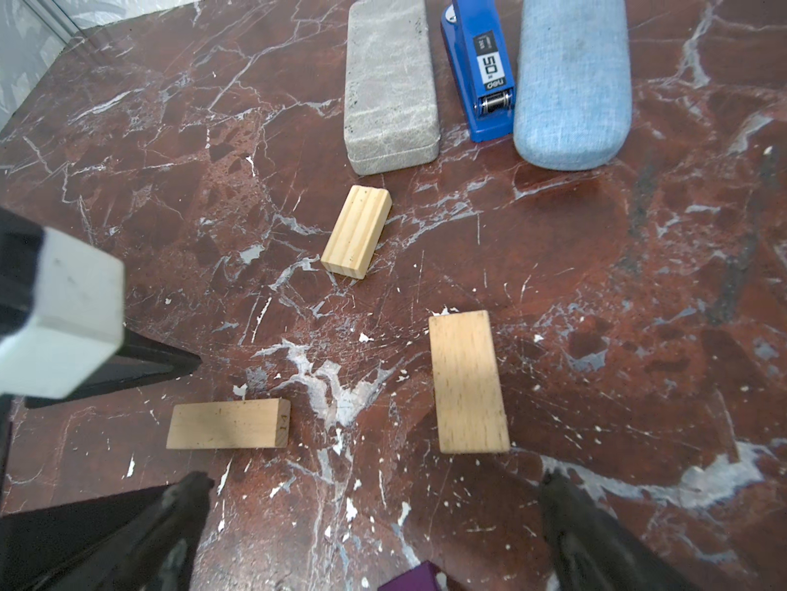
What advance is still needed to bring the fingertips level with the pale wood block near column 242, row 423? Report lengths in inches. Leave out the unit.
3.3
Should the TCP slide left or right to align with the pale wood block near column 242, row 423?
left
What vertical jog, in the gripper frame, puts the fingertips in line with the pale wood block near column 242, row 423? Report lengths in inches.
down 2.5
